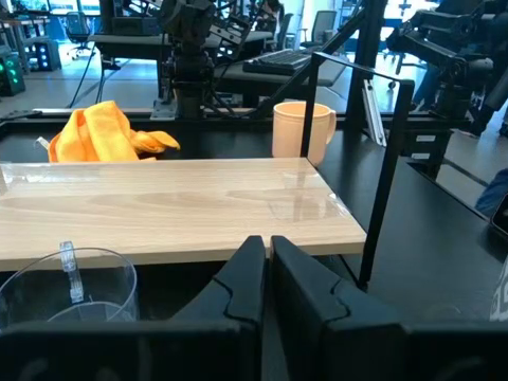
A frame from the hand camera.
Distance from the jaw tips to the cup at <291, 141> along the approach axis (cm)? Digits only.

41.4

Should the hand be moved left or right to match up with the cup at <291, 141>?

right

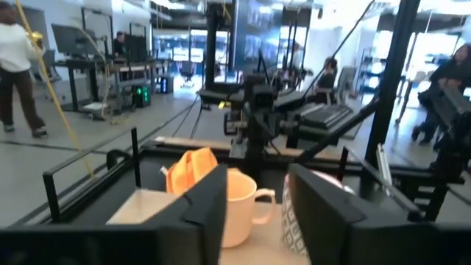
Distance from the jaw tips to the cup at <236, 217> along the approach axis (cm)? Digits only.

17.9

Should the hand be moved left or right to match up with the cup at <236, 217>?

left

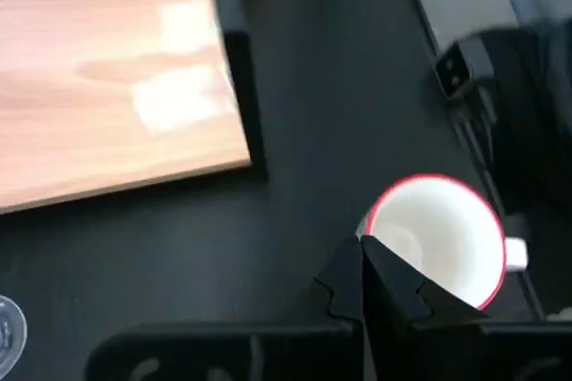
Distance from the jaw tips to the board at <112, 110> along the approach axis (cm)? Digits only.

16.1

Should the hand be moved left or right to match up with the white mug at <430, 218>?

right

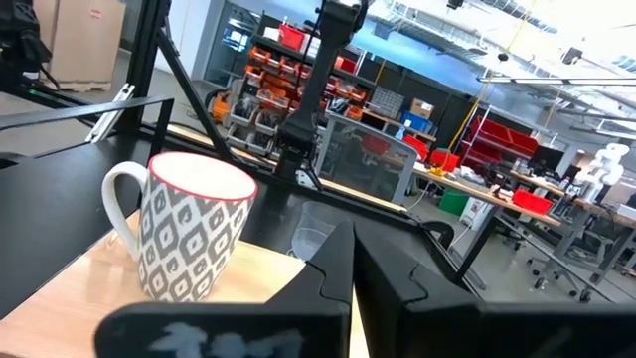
Distance from the jaw tips to the white patterned mug at <200, 192> along the approach axis (cm)? Digits only.

11.0

Should the hand be moved left or right to match up with the white patterned mug at <200, 192>?

left

